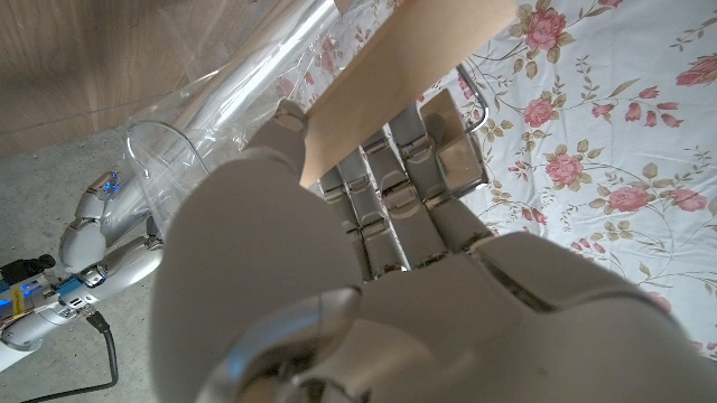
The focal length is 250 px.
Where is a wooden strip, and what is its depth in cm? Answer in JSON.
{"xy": [394, 83], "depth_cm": 10.6}
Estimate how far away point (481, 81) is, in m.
0.530
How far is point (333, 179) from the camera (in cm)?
14.3
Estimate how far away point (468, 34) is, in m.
0.096
